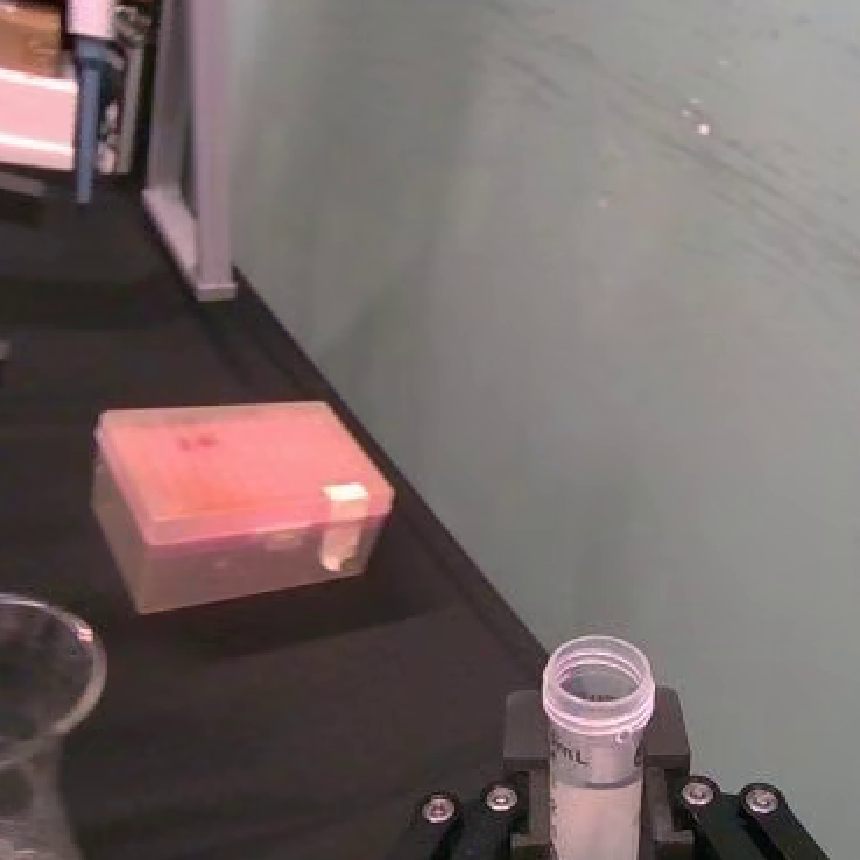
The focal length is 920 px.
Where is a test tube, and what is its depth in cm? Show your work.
Position in the image: (597, 681)
Edges: (551, 770), (642, 770)
Apparent size = 642 - 551 = 91 px
Physical size ≈ 1.5 cm
Depth = focal length * physical size / apparent size = 920 * 1.5 / 91 = 15.2 cm
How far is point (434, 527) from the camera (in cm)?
52.3
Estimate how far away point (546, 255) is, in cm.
95.9
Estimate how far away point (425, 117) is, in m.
1.096
